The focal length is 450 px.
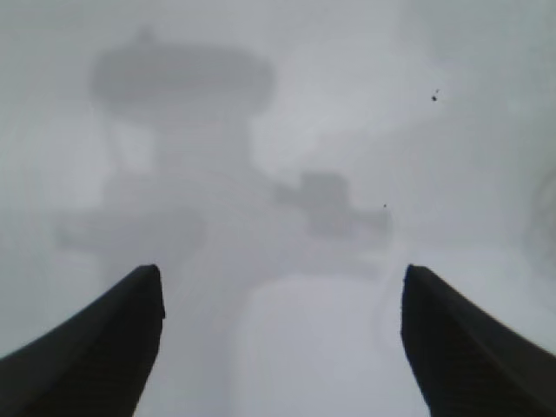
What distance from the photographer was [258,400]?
0.833 ft

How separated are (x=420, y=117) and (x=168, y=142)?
12.8 centimetres

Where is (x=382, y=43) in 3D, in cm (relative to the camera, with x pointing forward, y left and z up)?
(22.2, -4.9, 7.6)

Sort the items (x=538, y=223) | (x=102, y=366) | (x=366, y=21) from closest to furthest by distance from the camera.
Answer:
(x=102, y=366)
(x=366, y=21)
(x=538, y=223)

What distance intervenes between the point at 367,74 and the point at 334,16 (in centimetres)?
3.2

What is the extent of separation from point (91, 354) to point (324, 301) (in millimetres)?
175

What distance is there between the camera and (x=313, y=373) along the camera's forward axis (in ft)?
0.83

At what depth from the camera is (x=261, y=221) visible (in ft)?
0.77

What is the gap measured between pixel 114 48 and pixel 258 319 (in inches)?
6.16

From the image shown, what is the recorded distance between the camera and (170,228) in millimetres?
234

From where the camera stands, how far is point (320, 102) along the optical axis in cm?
22.6

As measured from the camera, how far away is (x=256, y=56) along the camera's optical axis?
221 millimetres

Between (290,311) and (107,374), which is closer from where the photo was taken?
(107,374)

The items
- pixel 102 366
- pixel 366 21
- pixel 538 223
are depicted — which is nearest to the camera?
pixel 102 366

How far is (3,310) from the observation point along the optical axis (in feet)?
0.78

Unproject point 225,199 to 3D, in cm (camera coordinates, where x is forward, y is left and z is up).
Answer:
(23.3, 3.0, -0.1)

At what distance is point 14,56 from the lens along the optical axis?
217 mm

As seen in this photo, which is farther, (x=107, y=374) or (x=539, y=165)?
(x=539, y=165)

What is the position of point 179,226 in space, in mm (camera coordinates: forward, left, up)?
(234, 54, -15)

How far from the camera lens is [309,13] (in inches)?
8.61

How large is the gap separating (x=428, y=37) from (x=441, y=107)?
3.5cm

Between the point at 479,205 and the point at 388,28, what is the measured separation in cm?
10.3

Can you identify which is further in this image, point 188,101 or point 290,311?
point 290,311
